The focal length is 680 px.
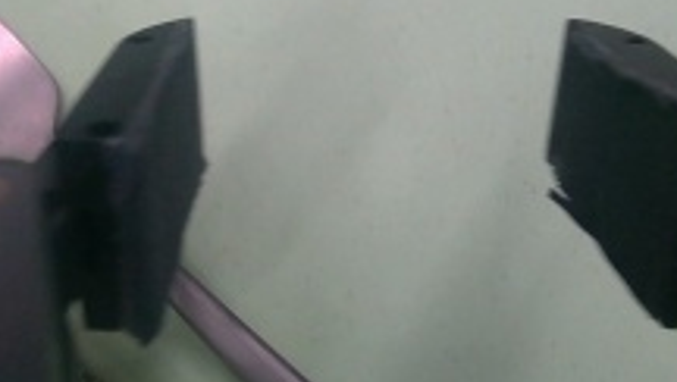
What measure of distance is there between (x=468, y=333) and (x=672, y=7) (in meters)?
0.099

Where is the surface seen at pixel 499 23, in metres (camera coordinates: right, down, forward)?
(0.038, -0.040, 0.159)

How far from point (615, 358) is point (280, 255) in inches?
3.01

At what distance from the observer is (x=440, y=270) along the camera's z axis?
0.480 ft

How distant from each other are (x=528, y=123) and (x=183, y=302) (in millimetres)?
86

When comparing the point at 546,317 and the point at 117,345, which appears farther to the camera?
the point at 546,317

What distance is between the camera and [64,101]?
13.8 cm

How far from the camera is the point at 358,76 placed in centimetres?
15.0

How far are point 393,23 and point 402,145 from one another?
0.095ft

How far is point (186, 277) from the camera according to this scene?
13.6 centimetres

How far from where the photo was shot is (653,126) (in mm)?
85

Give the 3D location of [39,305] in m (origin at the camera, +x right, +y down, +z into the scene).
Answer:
(-0.027, 0.010, 0.061)

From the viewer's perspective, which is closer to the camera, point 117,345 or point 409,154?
point 117,345

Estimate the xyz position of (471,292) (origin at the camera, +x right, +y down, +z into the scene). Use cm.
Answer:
(2.8, 2.1, 14.7)

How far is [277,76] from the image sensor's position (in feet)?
0.482

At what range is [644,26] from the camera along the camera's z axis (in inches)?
6.56

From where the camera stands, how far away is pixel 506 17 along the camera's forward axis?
16.0 centimetres

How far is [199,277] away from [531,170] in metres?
0.077

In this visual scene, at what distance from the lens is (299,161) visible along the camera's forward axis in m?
0.145

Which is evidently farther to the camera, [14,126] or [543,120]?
[543,120]

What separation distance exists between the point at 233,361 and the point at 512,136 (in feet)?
0.256
